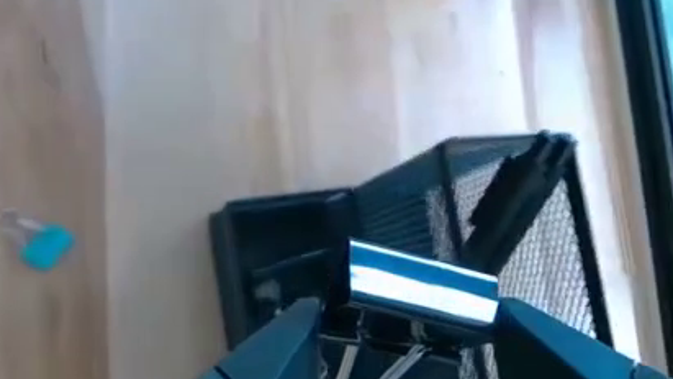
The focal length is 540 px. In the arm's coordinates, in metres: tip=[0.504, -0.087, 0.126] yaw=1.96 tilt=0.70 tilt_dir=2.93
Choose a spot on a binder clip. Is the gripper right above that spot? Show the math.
Binder clip: pixel (403, 302)
Going straight down, the gripper lands at: (415, 318)
Offset right in the picture ≈ -0.010 m
Offset up in the picture ≈ 0.002 m
Picture right, in the arm's axes = (cos(yaw), sin(yaw)) = (cos(1.96), sin(1.96)) = (-0.379, 0.925)
Picture up, in the arm's axes = (-sin(yaw), cos(yaw)) = (-0.925, -0.379)
Move = offset right × picture right + offset up × picture up = -0.010 × (-0.379, 0.925) + 0.002 × (-0.925, -0.379) = (0.002, -0.010) m
Target = tip + move = (0.504, -0.087) + (0.002, -0.010) = (0.506, -0.097) m
Length of the move = √(0.002² + (-0.010)²) = 0.010 m
Lined up (within 0.02 m)? 0.010 < 0.02, so yes
